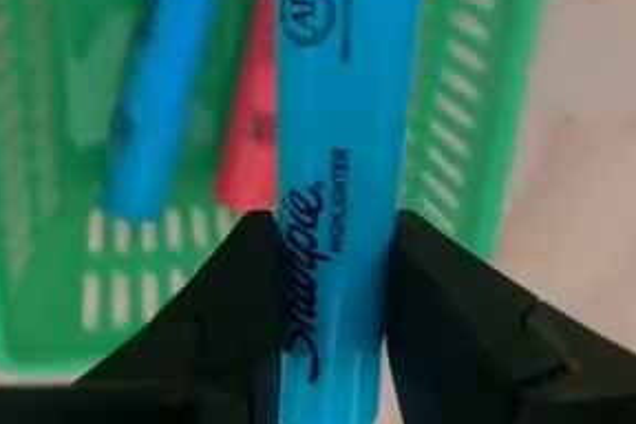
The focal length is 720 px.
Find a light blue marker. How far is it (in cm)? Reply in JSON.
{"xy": [332, 54], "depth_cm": 8.3}
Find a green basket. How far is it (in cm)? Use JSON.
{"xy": [486, 12], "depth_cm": 15.4}
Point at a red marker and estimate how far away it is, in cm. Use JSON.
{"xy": [255, 107], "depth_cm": 18.2}
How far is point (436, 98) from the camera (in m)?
0.174
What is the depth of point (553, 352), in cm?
6.4
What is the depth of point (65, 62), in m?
0.185
